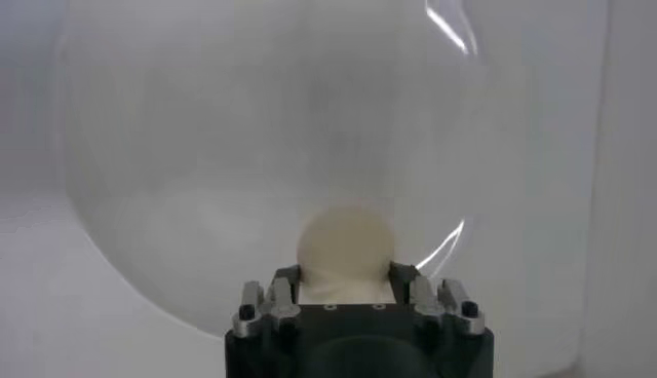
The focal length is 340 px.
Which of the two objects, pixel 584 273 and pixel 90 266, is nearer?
pixel 90 266

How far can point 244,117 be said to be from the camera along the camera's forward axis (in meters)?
0.244

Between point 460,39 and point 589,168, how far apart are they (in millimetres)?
200

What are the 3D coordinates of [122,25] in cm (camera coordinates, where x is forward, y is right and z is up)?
(20.9, -13.0, 10.6)

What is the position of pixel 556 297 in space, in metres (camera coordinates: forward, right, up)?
(0.355, 0.239, -0.108)

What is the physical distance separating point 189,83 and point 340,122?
0.365 feet

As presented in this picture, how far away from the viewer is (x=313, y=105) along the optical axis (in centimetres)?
25.6

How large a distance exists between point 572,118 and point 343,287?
0.938 ft

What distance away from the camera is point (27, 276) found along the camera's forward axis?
222 mm

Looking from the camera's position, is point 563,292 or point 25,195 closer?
point 25,195

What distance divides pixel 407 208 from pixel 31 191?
10.61 inches

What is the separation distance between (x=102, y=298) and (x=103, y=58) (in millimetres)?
161

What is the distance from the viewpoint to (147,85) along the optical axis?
0.728 feet

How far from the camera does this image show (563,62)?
1.036 ft

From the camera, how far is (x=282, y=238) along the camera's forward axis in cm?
26.4

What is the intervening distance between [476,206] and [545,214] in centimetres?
8.4

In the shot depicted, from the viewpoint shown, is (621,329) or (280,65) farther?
(621,329)

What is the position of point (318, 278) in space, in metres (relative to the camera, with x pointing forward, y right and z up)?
(0.222, -0.008, -0.055)

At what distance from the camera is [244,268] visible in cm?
25.8

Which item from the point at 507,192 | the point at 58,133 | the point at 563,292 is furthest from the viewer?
the point at 563,292

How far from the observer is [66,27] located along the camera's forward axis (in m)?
0.210

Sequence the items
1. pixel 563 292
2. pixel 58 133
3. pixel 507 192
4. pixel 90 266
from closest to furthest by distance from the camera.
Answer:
pixel 58 133 < pixel 90 266 < pixel 507 192 < pixel 563 292

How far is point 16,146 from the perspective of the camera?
0.693 ft
